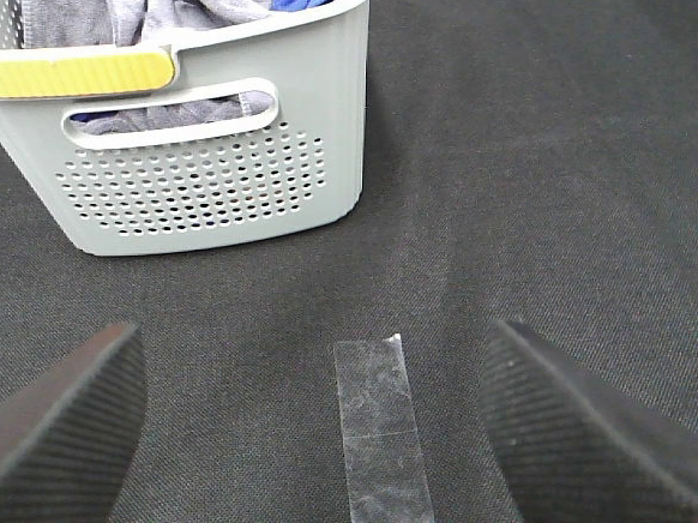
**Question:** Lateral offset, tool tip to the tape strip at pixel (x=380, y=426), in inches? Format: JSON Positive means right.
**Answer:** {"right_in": 1.7}

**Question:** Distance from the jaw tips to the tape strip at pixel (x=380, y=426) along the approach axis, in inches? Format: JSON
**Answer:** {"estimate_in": 7.1}

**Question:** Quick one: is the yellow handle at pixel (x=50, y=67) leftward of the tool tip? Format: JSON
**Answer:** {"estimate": true}

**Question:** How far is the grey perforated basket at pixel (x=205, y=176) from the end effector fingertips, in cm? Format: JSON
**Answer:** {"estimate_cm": 27.2}

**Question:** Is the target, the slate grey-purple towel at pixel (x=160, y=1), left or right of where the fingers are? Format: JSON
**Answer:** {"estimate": "left"}

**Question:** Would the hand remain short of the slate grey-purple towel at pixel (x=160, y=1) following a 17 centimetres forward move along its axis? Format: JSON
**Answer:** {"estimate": true}

